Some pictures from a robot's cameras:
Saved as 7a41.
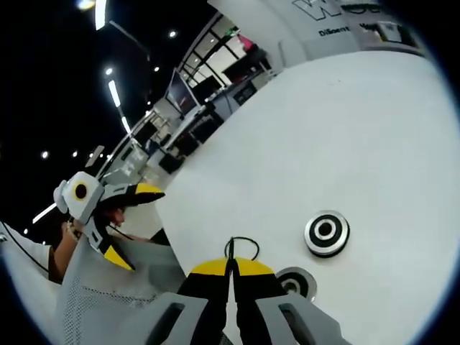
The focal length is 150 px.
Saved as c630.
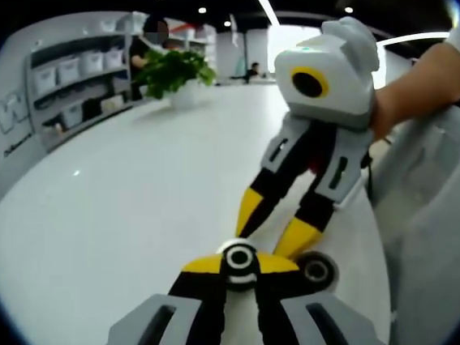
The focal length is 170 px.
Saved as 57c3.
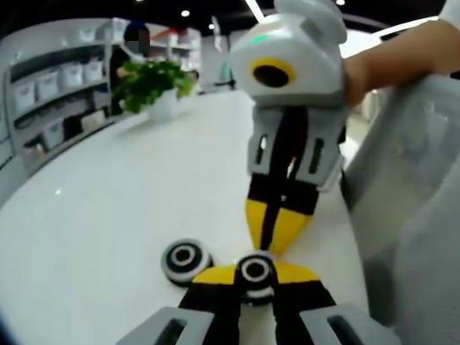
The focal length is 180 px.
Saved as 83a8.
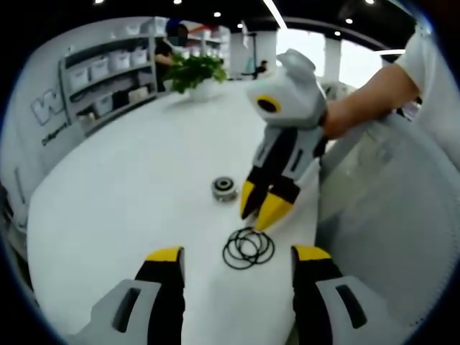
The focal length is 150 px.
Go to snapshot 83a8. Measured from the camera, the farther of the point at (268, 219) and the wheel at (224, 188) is the wheel at (224, 188).
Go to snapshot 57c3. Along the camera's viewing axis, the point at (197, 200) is 23.1 cm out.
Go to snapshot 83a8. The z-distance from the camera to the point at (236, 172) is 28.5 cm.
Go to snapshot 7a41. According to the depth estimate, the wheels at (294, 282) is 9.5 cm from the camera.
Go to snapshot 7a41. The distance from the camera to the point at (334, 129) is 19.9 cm.
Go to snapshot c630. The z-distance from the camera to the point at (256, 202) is 14.0 cm.
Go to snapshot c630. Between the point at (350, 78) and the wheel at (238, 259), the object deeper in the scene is the wheel at (238, 259).
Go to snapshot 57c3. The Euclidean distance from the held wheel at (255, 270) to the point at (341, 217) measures 11.7 cm.
